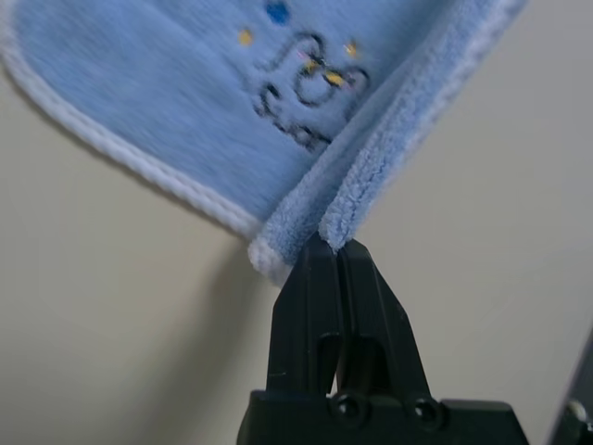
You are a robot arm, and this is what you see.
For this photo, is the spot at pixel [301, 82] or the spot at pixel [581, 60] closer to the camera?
the spot at pixel [301, 82]

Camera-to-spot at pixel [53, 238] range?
0.151 m

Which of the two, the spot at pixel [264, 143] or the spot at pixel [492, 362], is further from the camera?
the spot at pixel [492, 362]

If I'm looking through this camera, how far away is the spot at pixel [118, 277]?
0.157 m

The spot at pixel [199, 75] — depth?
0.148 m

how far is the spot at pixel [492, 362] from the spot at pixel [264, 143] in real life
0.169 m

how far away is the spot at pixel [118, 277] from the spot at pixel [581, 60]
0.265 m

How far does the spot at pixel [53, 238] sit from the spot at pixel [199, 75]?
0.091 m

